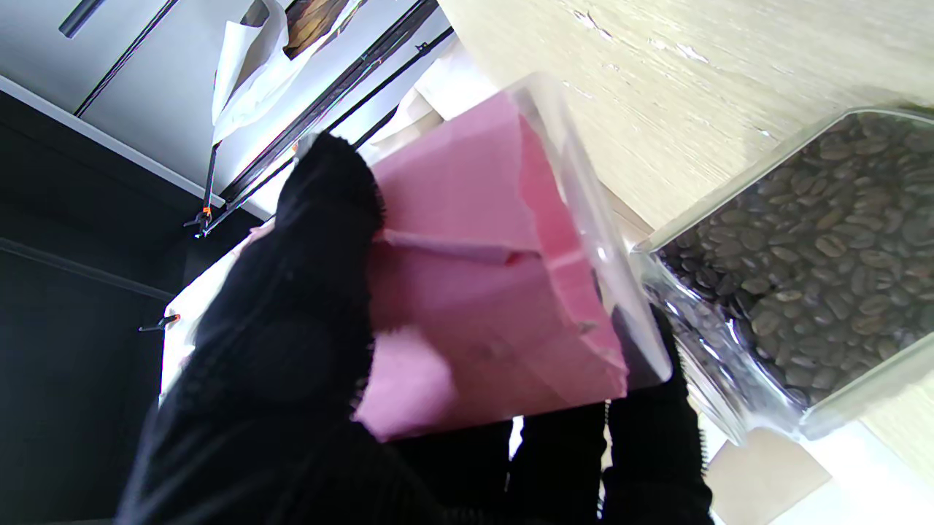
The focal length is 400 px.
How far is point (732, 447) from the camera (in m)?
0.443
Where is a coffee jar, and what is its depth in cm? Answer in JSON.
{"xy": [786, 272], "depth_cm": 15.5}
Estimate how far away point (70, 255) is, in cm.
222.9
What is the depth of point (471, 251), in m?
0.078
